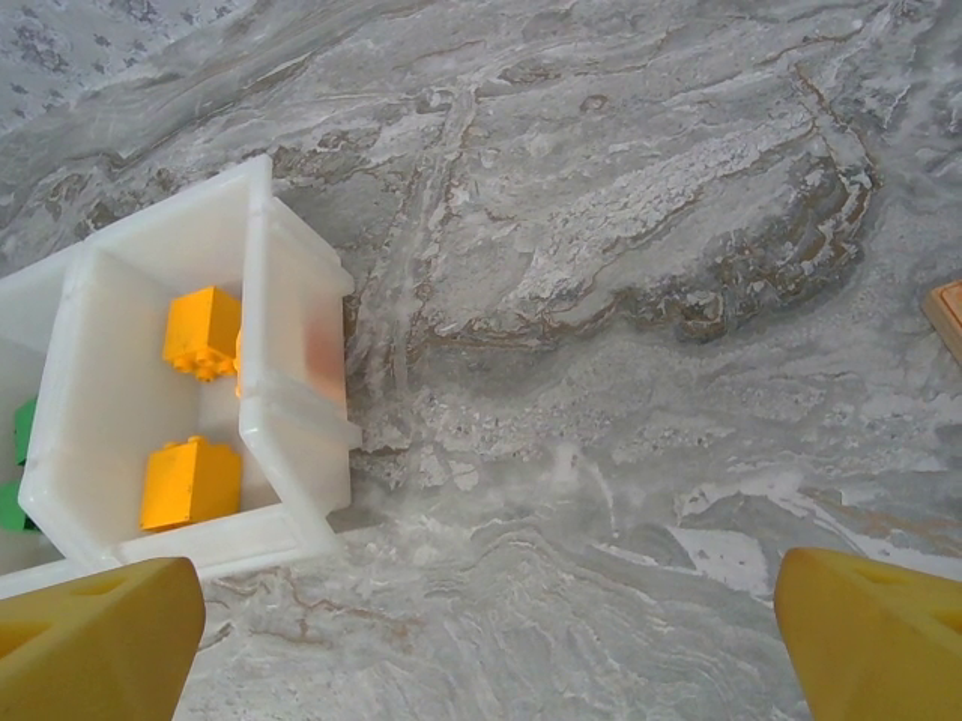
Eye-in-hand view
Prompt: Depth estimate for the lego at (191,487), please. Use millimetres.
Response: 277 millimeters

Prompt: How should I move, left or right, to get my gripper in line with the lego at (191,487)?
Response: left

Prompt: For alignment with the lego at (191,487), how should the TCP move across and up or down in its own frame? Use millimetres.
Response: left 139 millimeters, then down 101 millimeters

